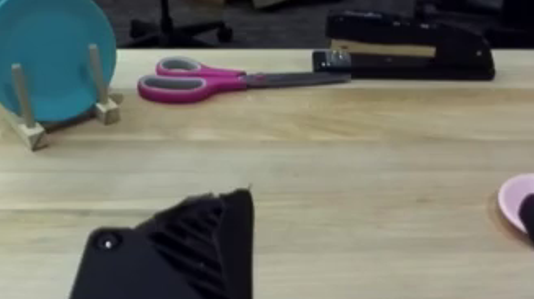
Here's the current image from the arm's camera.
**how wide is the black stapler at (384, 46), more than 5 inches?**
no

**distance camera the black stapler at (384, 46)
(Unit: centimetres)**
59.1 centimetres

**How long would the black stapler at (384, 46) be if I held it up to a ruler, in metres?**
0.162 metres

